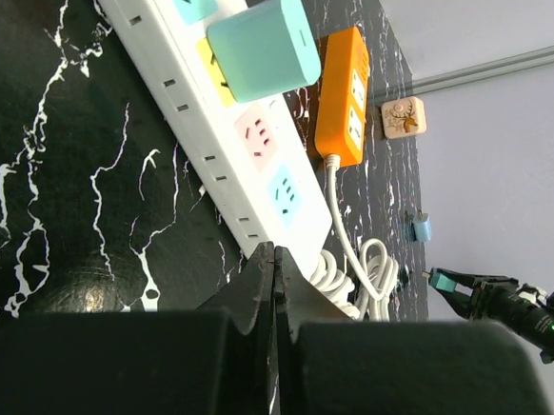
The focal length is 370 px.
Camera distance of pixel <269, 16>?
6.5 in.
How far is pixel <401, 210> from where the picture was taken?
25.2 in.
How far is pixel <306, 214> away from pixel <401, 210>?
16.9 in.
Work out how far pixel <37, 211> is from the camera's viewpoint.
5.3 in.
